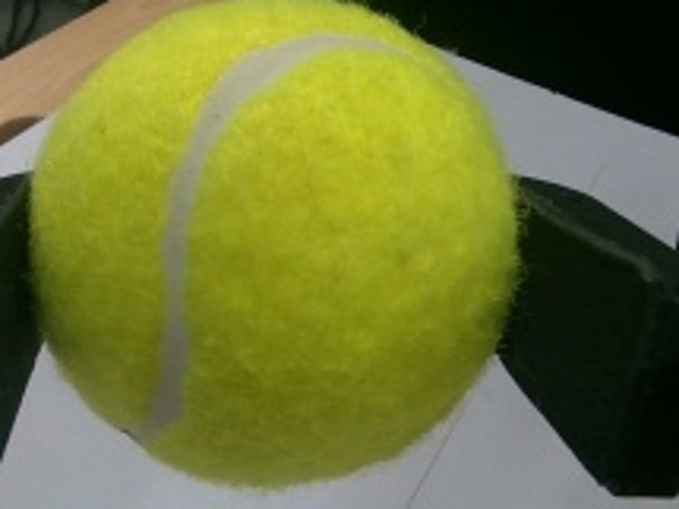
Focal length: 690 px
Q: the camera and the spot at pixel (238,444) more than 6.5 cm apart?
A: Yes
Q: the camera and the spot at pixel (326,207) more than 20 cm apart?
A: No
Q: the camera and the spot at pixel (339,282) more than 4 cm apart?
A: Yes
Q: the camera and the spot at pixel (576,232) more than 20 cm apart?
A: No
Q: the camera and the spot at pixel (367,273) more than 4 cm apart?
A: Yes
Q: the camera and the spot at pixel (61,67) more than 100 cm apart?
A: No
